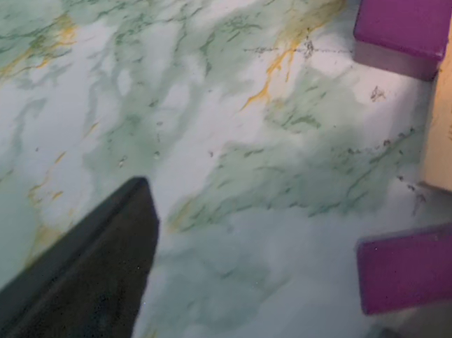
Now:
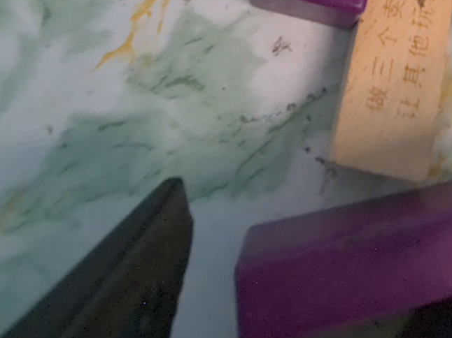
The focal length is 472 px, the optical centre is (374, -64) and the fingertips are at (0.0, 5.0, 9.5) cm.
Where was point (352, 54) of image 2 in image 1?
[434, 97]
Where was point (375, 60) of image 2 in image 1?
out of view
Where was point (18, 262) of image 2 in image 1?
[189, 255]
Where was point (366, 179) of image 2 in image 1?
[450, 203]
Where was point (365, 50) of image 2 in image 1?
[445, 94]
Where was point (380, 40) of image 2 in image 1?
out of view
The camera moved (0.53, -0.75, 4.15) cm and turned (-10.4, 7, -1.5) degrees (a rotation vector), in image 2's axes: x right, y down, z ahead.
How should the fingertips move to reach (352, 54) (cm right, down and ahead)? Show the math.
Same point in image 1: (434, 97)
Lens distortion: small, but non-square pixels can throw off triangulation
Estimated depth ≈ 12.1 cm
Right of the camera ≈ -0.6 cm
Down from the camera ≈ 2.8 cm
From the fingertips = (right, down, depth) − fingertips = (-0.6, 2.8, 12.1) − (0.0, 5.0, 9.5) = (-0.6, -2.2, 2.6) cm
Between the fingers? no
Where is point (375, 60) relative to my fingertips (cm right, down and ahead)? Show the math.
Same point in image 1: out of view, so can't triangulate
Estimated depth ≈ 12.1 cm
Right of the camera ≈ 0.0 cm
Down from the camera ≈ 3.0 cm
From the fingertips = (right, down, depth) − fingertips = (0.0, 3.0, 12.1) − (0.0, 5.0, 9.5) = (0.0, -2.0, 2.6) cm
Between the fingers? no
